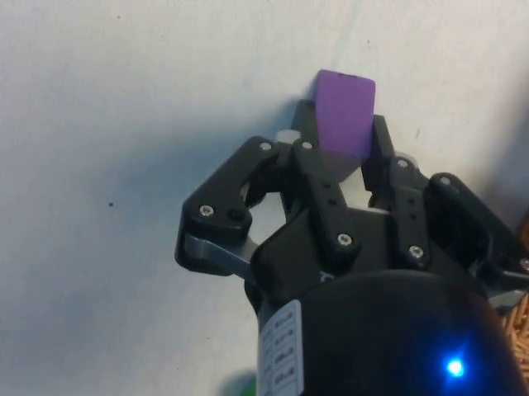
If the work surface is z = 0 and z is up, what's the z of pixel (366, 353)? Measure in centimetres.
17.0

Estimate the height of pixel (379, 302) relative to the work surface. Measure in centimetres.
15.7

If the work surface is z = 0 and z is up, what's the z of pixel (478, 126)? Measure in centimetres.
0.0

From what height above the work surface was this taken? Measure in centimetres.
23.9

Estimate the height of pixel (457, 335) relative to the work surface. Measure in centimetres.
16.7

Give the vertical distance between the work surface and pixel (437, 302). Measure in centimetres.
15.8

